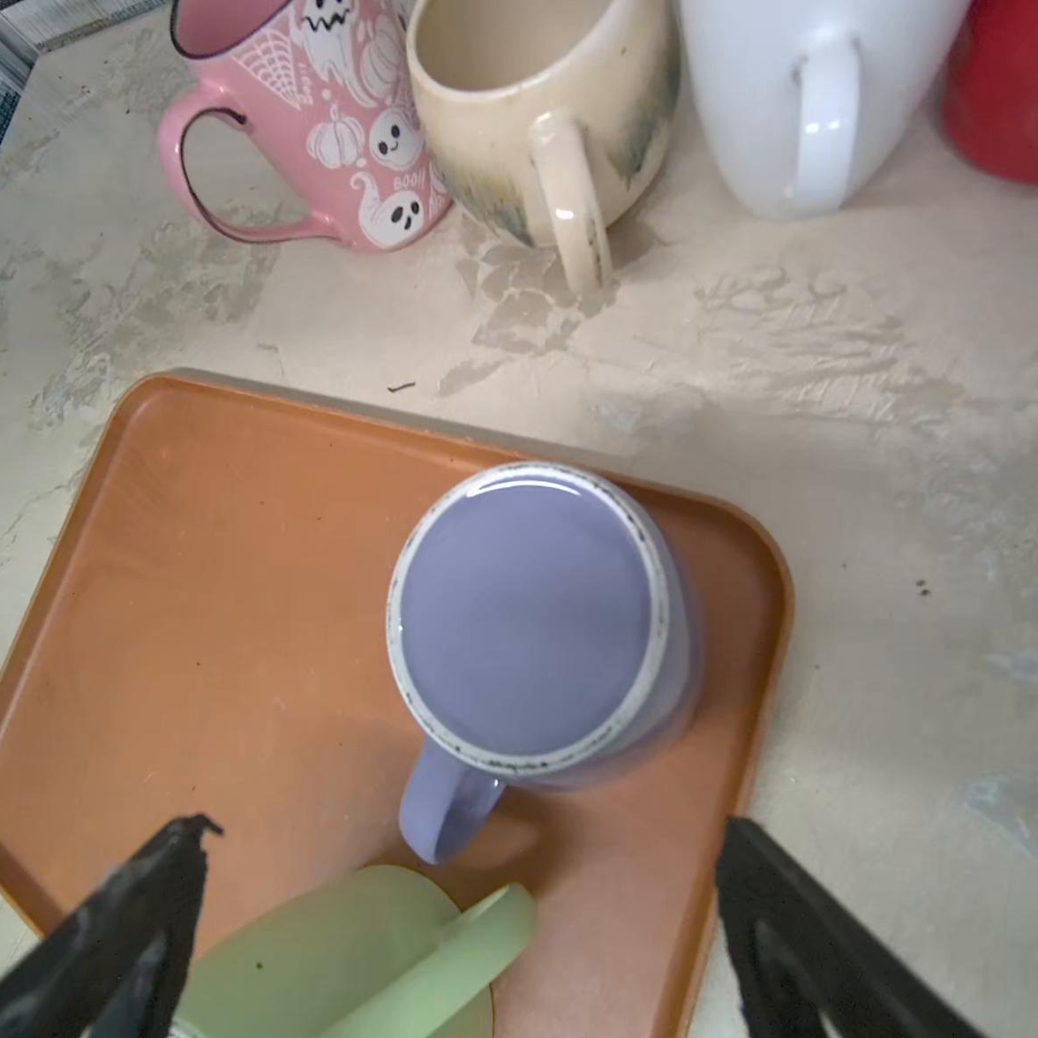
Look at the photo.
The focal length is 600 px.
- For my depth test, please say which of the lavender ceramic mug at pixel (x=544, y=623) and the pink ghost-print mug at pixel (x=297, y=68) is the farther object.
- the pink ghost-print mug
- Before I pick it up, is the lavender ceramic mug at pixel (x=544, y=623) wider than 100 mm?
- no
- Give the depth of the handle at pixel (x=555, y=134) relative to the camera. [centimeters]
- 19.7 cm
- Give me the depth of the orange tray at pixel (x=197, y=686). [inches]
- 11.7 in
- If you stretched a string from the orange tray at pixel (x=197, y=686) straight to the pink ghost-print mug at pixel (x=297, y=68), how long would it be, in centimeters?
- 25.8 cm
